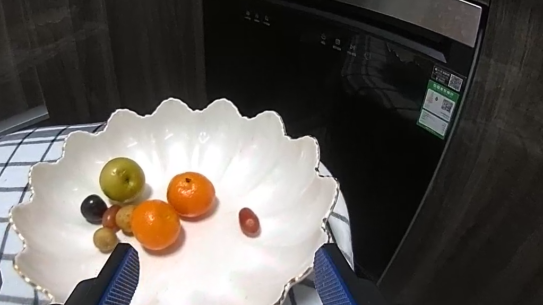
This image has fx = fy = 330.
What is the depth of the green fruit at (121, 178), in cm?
33.7
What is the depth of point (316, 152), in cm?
29.3
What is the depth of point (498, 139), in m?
0.279
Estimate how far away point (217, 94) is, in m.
0.809
